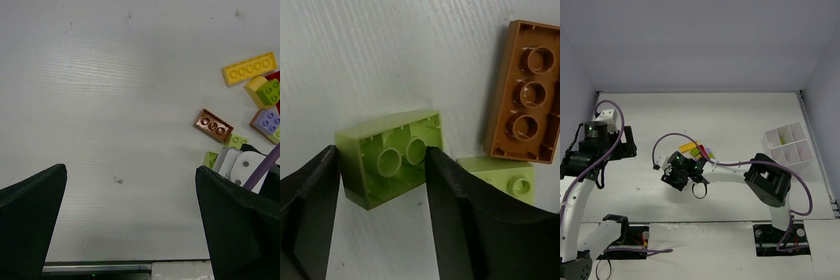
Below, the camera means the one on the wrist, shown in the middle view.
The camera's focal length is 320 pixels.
lateral offset of the upturned lime brick @ <386, 148> from the gripper fingers in metres? Number only. Use signs: + is right.
Answer:
0.002
How far apart are the fingertips and the brown brick @ <534, 89> in metres? Number only.
Answer:
0.077
How far is the upturned lime brick @ <386, 148> from where the picture was taken in metres? Number only.
Answer:
0.130
